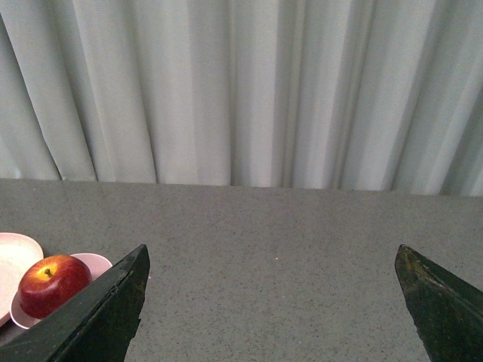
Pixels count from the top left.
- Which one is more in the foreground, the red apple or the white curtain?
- The red apple
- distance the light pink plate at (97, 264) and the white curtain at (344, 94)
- 54.2 centimetres
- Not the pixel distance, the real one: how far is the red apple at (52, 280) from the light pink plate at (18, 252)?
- 20.6 centimetres
